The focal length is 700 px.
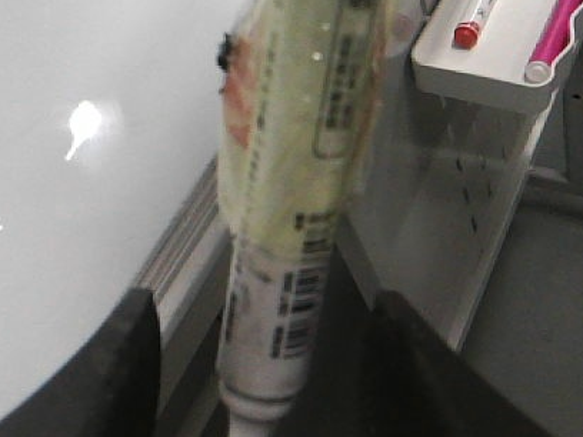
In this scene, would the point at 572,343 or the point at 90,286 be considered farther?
the point at 572,343

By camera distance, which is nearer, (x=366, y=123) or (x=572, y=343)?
(x=366, y=123)

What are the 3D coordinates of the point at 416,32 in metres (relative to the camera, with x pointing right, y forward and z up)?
(0.077, 0.427, 0.114)

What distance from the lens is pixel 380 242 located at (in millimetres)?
458

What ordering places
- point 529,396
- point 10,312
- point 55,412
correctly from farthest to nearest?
1. point 529,396
2. point 10,312
3. point 55,412

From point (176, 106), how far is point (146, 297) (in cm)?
13.5

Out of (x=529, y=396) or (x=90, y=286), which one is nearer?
(x=90, y=286)

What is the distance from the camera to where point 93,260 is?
213mm

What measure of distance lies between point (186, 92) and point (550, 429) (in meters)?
0.828

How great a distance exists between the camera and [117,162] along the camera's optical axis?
0.220m

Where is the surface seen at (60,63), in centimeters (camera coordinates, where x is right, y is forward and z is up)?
(-7.2, 21.5, 4.8)

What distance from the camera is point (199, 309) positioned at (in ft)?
0.732

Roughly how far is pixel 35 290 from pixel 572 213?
3.172 ft

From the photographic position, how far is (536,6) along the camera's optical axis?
43.9 centimetres

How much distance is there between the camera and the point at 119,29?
0.738 feet

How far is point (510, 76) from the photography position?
415 millimetres

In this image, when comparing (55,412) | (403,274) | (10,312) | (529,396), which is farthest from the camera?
(529,396)

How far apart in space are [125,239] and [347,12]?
15.1cm

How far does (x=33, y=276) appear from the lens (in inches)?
8.05

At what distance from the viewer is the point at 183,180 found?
22.9 cm

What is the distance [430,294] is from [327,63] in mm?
505

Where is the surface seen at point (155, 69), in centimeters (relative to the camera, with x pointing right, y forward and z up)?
(-4.5, 22.9, 5.0)
